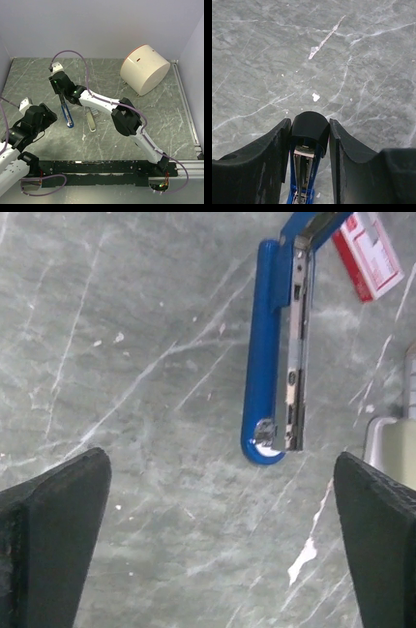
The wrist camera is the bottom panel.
**how much do we shift the wrist sideways to center the fingers on the blue stapler at <265, 357>**
right 2.4cm

